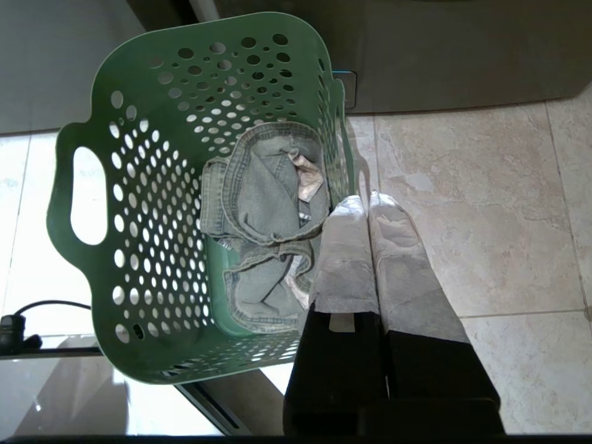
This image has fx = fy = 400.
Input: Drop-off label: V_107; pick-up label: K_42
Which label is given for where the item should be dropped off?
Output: The drop-off label is V_107.
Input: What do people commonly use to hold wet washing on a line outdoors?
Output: Clothes pegs
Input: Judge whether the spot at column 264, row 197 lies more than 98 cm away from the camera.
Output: nope
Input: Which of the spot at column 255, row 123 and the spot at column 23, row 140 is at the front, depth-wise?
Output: the spot at column 255, row 123
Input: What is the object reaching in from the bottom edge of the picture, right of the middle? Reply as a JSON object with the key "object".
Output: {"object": "gripper"}
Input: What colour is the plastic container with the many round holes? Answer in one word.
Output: Green
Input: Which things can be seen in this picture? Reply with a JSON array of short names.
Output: ["laundry basket", "denim clothing", "gripper", "tiled floor", "black cable"]
